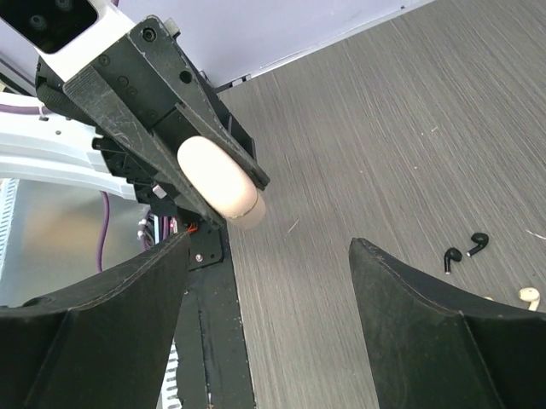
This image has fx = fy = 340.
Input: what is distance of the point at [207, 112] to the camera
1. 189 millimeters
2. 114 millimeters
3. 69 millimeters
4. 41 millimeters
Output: 1. 189 millimeters
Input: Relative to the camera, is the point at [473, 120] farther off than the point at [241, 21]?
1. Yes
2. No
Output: 2. No
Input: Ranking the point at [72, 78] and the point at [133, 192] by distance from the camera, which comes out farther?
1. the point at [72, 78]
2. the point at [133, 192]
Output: 2. the point at [133, 192]
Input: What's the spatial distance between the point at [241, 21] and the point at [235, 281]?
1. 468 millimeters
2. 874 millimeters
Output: 1. 468 millimeters
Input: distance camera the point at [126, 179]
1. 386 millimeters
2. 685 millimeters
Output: 1. 386 millimeters
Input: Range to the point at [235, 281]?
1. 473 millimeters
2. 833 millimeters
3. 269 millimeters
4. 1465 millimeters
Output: 1. 473 millimeters
